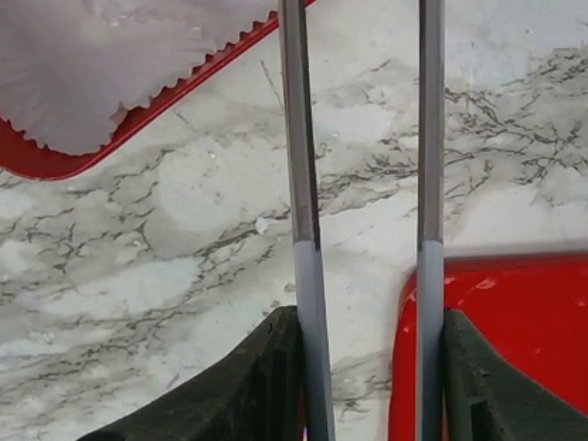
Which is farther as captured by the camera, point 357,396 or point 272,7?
point 357,396

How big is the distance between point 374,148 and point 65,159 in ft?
0.40

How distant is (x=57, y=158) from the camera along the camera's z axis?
215mm

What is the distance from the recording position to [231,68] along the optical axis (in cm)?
25.0

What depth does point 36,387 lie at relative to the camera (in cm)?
33.1

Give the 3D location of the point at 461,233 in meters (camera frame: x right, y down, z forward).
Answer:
(0.080, 0.006, 0.287)

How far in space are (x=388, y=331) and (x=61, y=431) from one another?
183 millimetres

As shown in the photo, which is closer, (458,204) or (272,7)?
(272,7)

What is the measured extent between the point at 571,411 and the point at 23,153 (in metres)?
0.19

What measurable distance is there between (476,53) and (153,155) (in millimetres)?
140

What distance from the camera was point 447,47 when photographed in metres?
0.25

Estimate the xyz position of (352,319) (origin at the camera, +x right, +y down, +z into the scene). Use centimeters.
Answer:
(3.0, 5.1, 31.2)

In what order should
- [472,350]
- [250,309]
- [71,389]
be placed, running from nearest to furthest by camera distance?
[472,350], [250,309], [71,389]

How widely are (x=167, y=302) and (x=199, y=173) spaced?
0.07 meters

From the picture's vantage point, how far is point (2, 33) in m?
0.23

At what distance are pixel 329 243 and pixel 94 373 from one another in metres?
0.14

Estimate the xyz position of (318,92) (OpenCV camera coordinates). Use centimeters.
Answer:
(1.1, -5.2, 25.4)

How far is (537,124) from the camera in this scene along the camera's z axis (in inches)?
10.21

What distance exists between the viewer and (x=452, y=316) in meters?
0.13

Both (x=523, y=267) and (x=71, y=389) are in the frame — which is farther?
(x=71, y=389)

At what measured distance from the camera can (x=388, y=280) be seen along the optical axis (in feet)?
0.98

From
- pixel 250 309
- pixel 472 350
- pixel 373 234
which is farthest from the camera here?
pixel 250 309

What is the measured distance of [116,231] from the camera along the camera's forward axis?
28.6 cm
